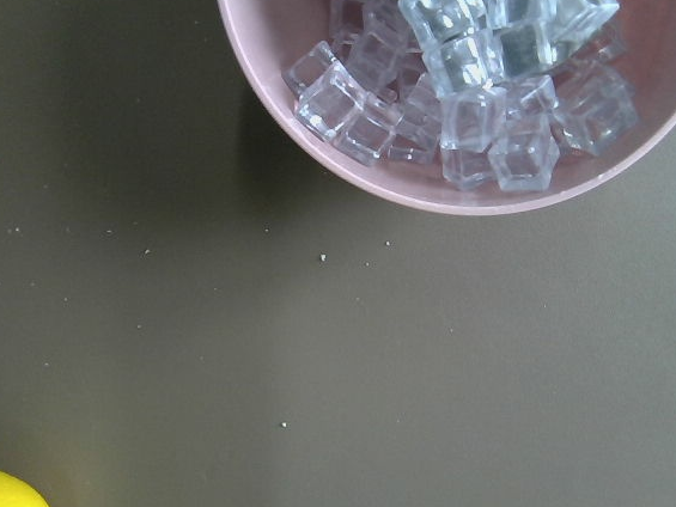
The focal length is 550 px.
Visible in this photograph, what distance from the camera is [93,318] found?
0.323 meters

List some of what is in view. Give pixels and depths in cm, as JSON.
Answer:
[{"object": "lemon", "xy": [2, 506], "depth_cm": 29.2}, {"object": "pink ice bowl", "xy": [253, 47], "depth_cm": 22.2}]

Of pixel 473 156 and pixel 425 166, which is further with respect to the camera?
pixel 425 166

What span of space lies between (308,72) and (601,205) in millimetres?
183

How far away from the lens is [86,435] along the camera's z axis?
1.082ft

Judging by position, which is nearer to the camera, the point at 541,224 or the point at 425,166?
the point at 425,166

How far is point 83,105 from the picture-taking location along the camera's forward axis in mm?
310

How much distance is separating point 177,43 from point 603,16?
0.705 ft

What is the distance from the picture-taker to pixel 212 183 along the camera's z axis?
0.314 m

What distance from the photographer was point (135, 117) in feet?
1.019

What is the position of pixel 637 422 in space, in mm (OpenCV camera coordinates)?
(178, 101, 325)

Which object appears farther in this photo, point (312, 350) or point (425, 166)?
point (312, 350)

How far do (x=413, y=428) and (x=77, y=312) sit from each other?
207 mm

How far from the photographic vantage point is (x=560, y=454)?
1.077ft

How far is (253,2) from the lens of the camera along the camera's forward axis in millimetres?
232

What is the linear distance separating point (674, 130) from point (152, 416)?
0.343 m

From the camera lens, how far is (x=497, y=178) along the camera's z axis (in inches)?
9.22

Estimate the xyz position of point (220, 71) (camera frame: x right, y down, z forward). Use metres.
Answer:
(-0.065, -0.101, 0.308)
